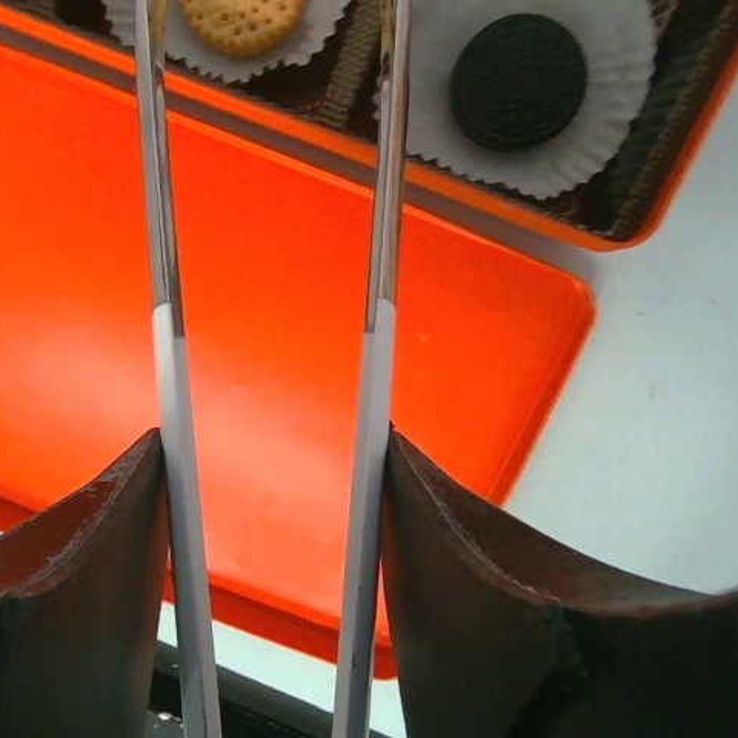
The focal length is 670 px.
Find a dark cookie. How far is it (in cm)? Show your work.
Location: (518, 77)
Edge pixels: (472, 39), (564, 130)
Apparent size = √((564 - 472)² + (130 - 39)²) = 129 px
True size ≈ 4.6 cm
Depth = focal length · true size / apparent size = 670 · 4.6 / 129 = 23.9 cm
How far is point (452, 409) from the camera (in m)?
0.281
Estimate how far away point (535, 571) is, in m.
0.075
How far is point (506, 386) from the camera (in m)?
0.275
